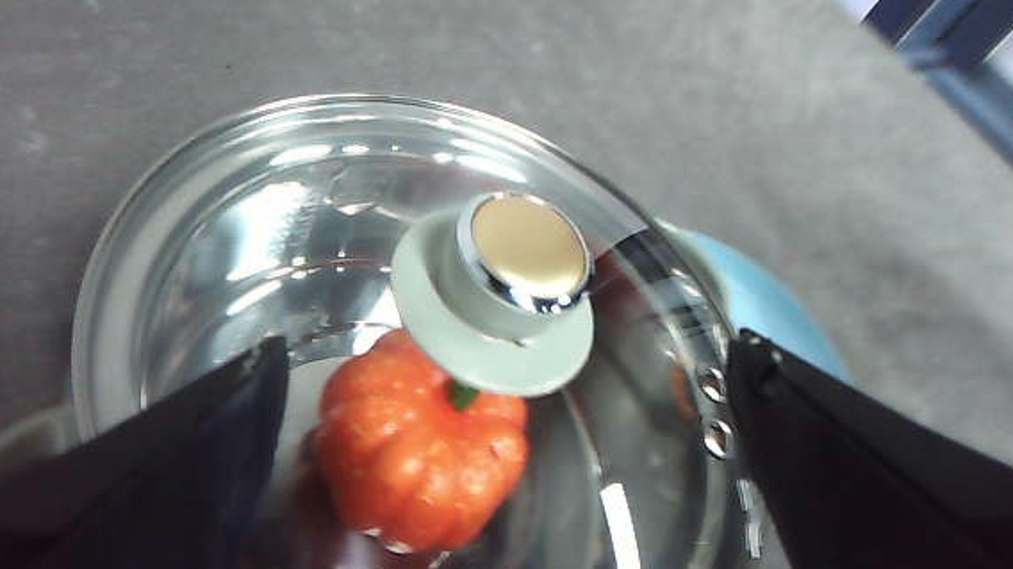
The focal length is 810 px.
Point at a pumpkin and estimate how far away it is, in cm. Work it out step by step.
Pixel: (418, 453)
Opposite edges: (322, 399), (502, 502)
Apparent size = √((502 − 322)² + (502 − 399)²) = 207 px
Physical size ≈ 7.6 cm
Depth = focal length × physical size / apparent size = 810 × 7.6 / 207 = 29.7 cm
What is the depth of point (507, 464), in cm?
30.2
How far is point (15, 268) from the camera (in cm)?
37.4
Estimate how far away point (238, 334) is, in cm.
30.4
